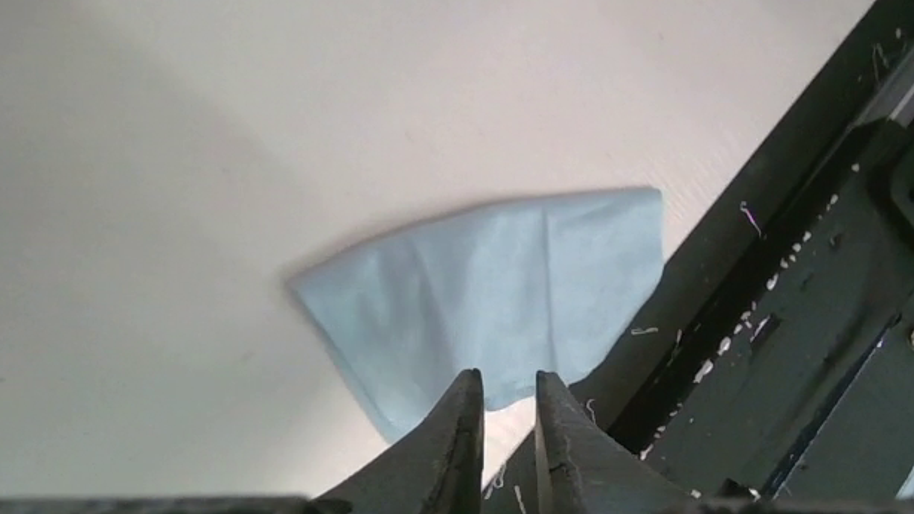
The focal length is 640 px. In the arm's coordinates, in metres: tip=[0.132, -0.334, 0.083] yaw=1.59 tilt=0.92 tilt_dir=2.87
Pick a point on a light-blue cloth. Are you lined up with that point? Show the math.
Light-blue cloth: at (500, 289)
Going straight down, the gripper lands at: (435, 358)
Error right in the picture: about 0.023 m
Error up in the picture: about 0.024 m
Picture right, in the arm's axes = (cos(yaw), sin(yaw)) = (cos(1.59), sin(1.59)) = (-0.019, 1.000)
Picture up, in the arm's axes = (-sin(yaw), cos(yaw)) = (-1.000, -0.019)
Move = error right * picture right + error up * picture up = 0.023 * (-0.019, 1.000) + 0.024 * (-1.000, -0.019) = (-0.024, 0.023) m
New position = tip + move = (0.132, -0.334) + (-0.024, 0.023) = (0.108, -0.311) m
Distance to move = sqrt((-0.024)^2 + 0.023^2) = 0.033 m
Lined up (within 0.02 m)? 0.033 >= 0.02, so no
